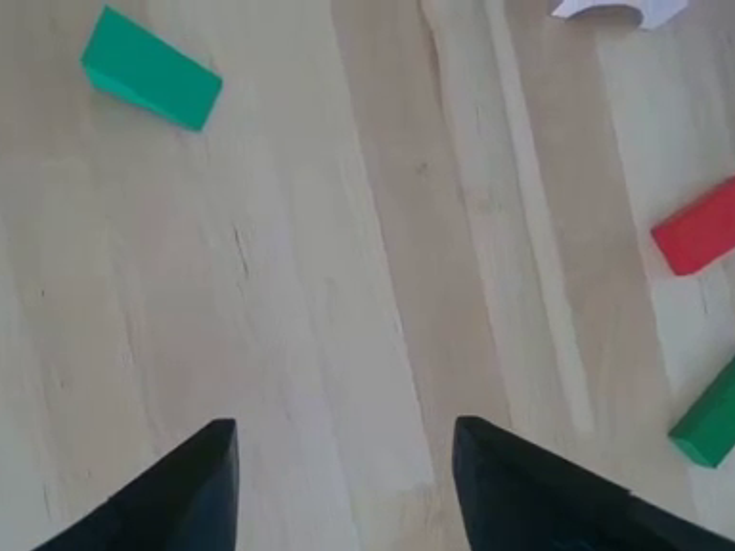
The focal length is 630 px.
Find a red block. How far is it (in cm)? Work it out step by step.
Location: (699, 236)
Opposite edges: (701, 199), (732, 248)
Size in pixels = sqrt((732 - 701)**2 + (248 - 199)**2) = 58 px
Physical size ~ 3.1 cm
Distance from the camera = focal length * physical size / size in pixels = 630 * 3.1 / 58 = 33.7 cm
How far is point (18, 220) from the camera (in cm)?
31.4
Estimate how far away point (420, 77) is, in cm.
33.2
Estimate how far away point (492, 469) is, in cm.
8.8
